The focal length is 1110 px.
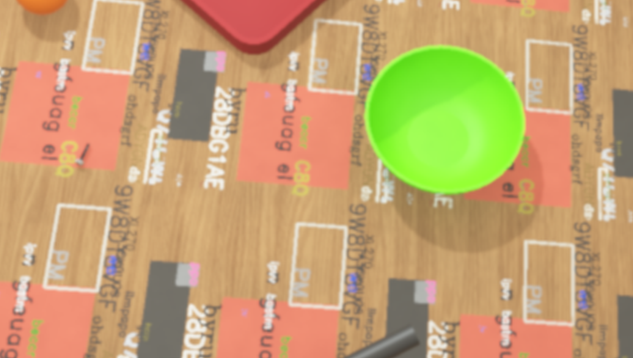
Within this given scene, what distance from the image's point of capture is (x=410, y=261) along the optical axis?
46.53 inches

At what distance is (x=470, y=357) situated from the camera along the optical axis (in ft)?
3.76

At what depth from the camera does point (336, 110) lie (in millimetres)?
1242

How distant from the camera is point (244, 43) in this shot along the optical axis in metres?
1.24

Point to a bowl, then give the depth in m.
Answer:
(445, 120), 1.238 m

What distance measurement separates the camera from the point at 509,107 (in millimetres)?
1202

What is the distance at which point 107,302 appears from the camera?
1.16 metres

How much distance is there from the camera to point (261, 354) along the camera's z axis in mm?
1143

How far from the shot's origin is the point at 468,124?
4.054 feet
